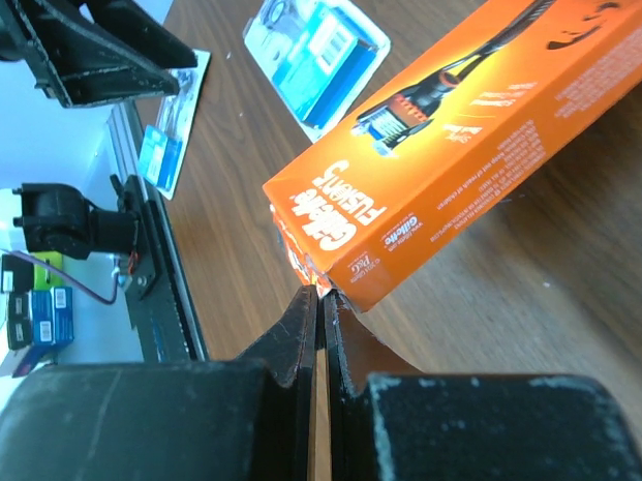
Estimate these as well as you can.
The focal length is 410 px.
Find the depth of the point at (107, 190). -> About 75.3 cm.
Along the viewing direction, how far away is the point at (569, 305)? -> The point at (569, 305) sits about 21.2 cm away.
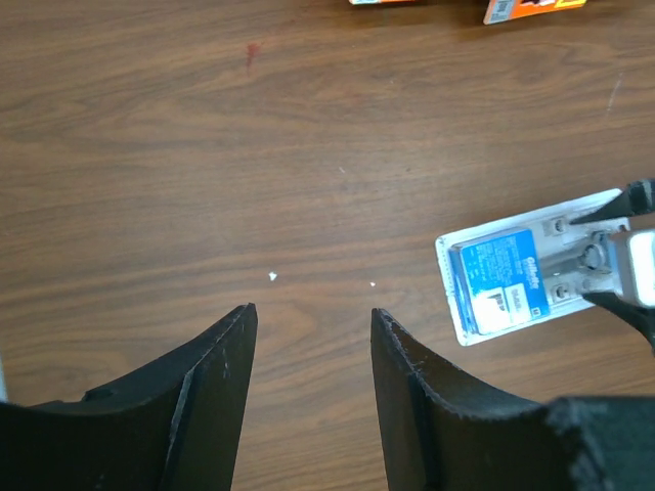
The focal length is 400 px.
Find the depth of the point at (208, 303). -> About 33.5 cm.
Along the viewing direction, how far away is the point at (177, 373)? -> The point at (177, 373) sits about 8.3 cm away.
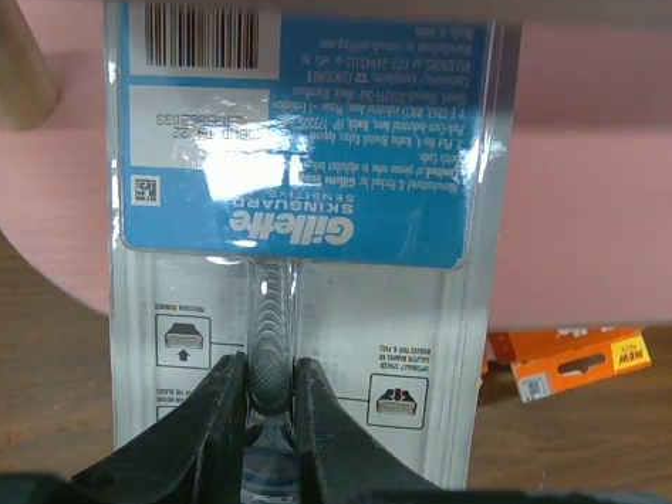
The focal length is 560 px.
Find the depth of the point at (482, 3). -> About 13.3 cm.
Along the viewing direction, how far away is the point at (407, 254)? -> The point at (407, 254) sits about 14.3 cm away.
